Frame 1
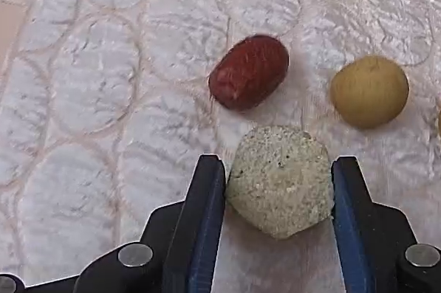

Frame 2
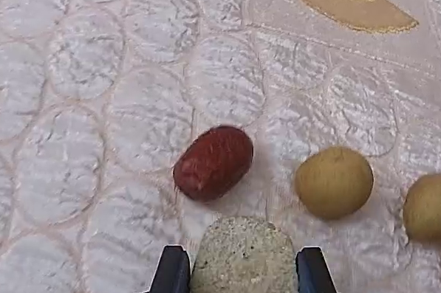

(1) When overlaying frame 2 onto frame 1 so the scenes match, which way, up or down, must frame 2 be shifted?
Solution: up
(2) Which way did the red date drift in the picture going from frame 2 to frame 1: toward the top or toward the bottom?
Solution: toward the top
